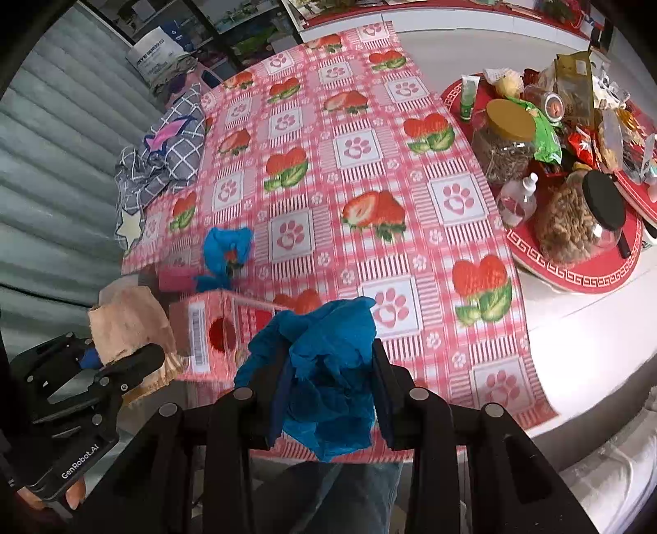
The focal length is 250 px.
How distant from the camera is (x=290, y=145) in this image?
426mm

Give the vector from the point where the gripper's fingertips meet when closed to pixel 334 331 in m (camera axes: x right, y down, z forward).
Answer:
(0.000, -0.014, -0.017)

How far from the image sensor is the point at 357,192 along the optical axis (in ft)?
1.22

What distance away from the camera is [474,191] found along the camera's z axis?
32.2 cm

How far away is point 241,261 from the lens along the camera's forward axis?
386 millimetres

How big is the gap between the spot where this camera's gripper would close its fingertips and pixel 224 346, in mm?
123

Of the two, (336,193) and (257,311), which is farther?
(336,193)

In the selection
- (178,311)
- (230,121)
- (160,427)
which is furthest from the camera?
(230,121)

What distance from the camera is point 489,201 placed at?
31.3 centimetres

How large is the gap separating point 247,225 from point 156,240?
0.26m

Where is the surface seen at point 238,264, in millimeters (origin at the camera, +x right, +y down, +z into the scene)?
(-148, -26, 386)

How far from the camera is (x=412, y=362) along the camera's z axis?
0.30 metres

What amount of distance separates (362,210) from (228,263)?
222 mm

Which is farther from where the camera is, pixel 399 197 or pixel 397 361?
pixel 399 197

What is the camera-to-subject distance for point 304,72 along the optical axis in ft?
1.57

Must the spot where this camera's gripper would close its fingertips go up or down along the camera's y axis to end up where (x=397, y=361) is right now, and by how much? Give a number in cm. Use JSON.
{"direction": "down", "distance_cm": 6.6}

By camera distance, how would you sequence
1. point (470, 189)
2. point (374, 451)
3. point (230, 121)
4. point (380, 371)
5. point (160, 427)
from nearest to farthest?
point (160, 427) < point (380, 371) < point (374, 451) < point (470, 189) < point (230, 121)

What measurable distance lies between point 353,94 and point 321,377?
53.5 centimetres

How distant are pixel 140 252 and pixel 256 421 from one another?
600 mm

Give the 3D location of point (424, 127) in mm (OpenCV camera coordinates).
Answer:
(163, -270, 367)

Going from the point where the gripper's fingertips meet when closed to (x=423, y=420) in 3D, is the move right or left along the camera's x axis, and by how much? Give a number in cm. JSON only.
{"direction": "right", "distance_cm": 2.6}

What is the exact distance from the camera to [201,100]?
1.748 ft

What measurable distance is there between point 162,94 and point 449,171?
154.7cm

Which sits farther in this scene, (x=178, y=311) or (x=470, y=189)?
(x=470, y=189)

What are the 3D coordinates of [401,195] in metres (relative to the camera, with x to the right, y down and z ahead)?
(0.104, -0.127, 0.353)

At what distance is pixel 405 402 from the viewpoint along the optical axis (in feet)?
0.24

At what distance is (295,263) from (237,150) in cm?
30.4
